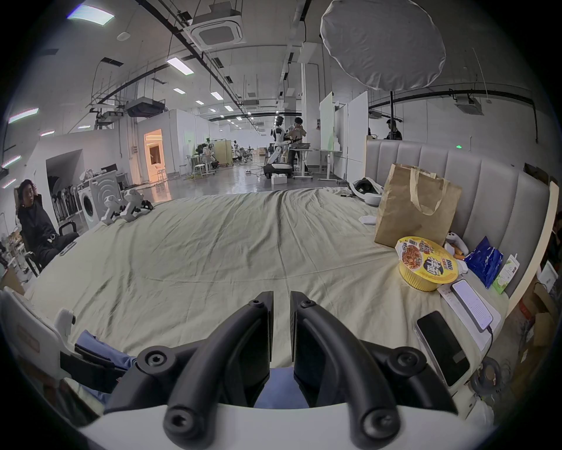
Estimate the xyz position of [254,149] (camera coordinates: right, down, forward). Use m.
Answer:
(-1.088, -3.161, 6.408)

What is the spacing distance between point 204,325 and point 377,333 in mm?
303

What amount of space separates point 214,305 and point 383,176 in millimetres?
1006

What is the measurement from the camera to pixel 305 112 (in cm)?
479.1

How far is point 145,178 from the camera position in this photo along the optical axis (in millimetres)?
5371

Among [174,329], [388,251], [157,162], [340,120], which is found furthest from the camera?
[157,162]

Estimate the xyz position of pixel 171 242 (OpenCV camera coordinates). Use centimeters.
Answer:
(-37.4, 5.7, 49.0)

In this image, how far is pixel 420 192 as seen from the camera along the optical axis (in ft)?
0.99

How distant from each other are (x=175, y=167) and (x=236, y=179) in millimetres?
3509

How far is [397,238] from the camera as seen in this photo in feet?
1.35

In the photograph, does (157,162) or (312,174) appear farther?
(157,162)

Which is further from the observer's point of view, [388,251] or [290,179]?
[290,179]

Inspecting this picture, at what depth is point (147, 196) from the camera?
3718 millimetres

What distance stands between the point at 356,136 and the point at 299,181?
157.1 cm

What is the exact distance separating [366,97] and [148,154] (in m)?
7.72

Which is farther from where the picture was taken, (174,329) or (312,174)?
(312,174)

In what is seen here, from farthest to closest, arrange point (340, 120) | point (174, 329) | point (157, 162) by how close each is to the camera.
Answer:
point (157, 162), point (340, 120), point (174, 329)

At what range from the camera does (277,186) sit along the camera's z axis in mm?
3284

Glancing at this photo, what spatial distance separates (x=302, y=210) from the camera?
0.71 m

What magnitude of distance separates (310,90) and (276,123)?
261.1 cm

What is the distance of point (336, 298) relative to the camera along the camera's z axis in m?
0.30

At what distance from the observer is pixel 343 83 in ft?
15.50

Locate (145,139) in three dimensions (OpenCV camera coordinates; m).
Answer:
(-5.724, -3.609, 4.859)
